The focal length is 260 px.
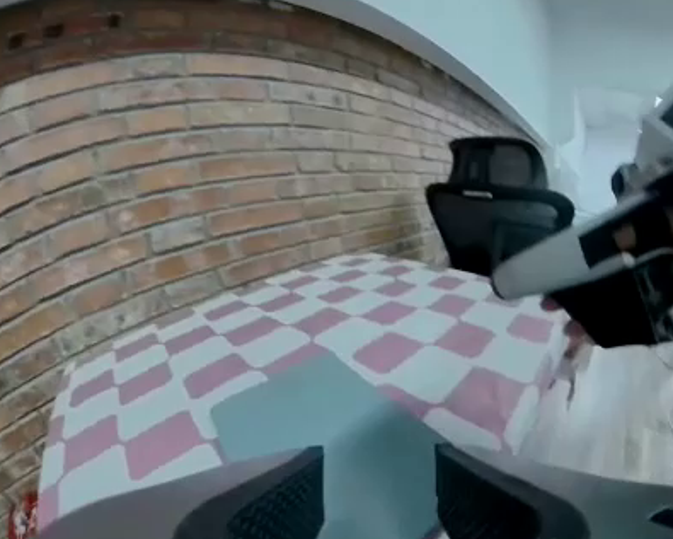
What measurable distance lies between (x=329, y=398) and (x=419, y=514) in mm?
139

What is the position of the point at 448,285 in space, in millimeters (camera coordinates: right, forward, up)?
(228, 494, -28)

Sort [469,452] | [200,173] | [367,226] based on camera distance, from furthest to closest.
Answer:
[367,226], [200,173], [469,452]

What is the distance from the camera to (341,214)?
770mm

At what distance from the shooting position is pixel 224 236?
0.573 meters

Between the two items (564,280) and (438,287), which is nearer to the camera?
(564,280)

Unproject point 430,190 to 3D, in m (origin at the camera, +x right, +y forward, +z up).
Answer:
(0.324, 0.885, 0.293)

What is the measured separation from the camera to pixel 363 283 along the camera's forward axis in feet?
1.800

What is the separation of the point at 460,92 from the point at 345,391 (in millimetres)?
1383

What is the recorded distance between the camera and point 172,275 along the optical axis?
1.680 ft

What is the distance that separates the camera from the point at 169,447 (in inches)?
7.84

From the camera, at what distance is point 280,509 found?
0.059m

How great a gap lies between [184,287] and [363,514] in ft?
1.789

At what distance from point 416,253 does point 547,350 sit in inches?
31.76

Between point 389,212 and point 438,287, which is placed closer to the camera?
point 438,287

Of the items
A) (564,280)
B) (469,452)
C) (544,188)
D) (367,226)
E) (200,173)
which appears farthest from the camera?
(367,226)

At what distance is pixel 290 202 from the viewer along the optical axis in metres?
0.663

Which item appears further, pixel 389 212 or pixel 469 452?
pixel 389 212

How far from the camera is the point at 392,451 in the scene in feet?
0.550

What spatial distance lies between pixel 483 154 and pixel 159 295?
0.880 m

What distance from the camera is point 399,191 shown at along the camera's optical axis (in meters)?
0.915

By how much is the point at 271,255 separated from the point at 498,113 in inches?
63.64

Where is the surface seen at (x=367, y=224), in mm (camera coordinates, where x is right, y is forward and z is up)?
(96, 839, 148)
